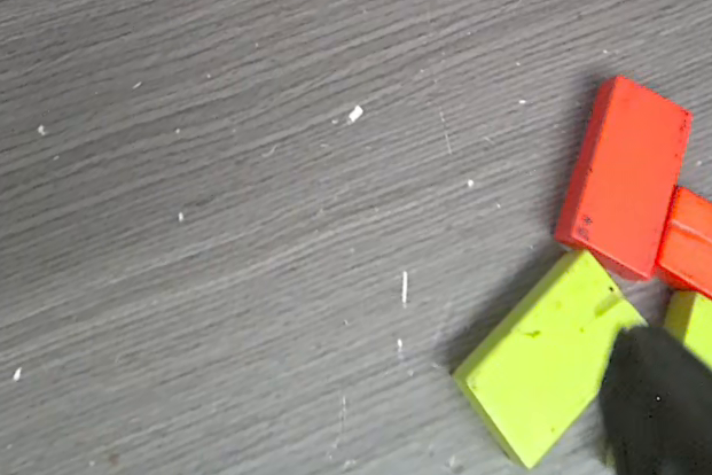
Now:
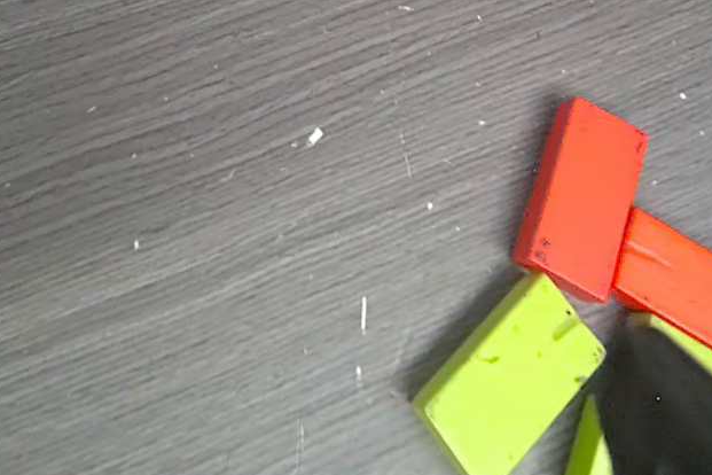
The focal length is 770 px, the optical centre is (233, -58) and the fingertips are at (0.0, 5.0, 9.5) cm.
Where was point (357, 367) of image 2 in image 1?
[398, 339]
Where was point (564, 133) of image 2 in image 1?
[606, 113]
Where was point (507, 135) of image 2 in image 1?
[548, 114]
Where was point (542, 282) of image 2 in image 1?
[585, 259]
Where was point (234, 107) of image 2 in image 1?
[275, 84]
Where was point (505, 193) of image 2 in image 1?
[546, 171]
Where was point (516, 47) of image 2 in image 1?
[557, 27]
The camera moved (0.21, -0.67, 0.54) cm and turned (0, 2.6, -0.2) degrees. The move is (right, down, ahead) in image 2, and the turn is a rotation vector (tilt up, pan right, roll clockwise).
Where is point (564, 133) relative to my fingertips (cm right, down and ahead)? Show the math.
Match in image 1: (606, 113)
Lens distortion: small
Corrected for the turn = (606, 113) rotated by (0, -2.6, 0.2) degrees = (563, 111)
Disparity in y = 111 - 133 = -22 px
Pixels from centre = 111 - (-58) = 169 px
Depth = (focal length · move down - pixels from centre · move ahead) / disparity = (770 · (-0.67) - 169 · 0.54) / (-22) = (-515.9 - 91.26) / (-22) = -607.16 / (-22) = 27.6 cm
Right of the camera ≈ 11.9 cm
Down from the camera ≈ 6.4 cm
Offset = (right, down, depth) - fingertips = (11.9, 6.4, 27.6) - (0.0, 5.0, 9.5) = (11.9, 1.4, 18.1) cm
Between the fingers? no
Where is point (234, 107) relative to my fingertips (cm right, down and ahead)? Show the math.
Match in image 1: (275, 84)
Lens distortion: small, but non-square pixels can throw off triangulation
Depth ≈ 28.2 cm
Right of the camera ≈ 0.0 cm
Down from the camera ≈ 5.7 cm
Offset = (right, down, depth) - fingertips = (0.0, 5.7, 28.2) - (0.0, 5.0, 9.5) = (0.0, 0.7, 18.7) cm
Between the fingers? no
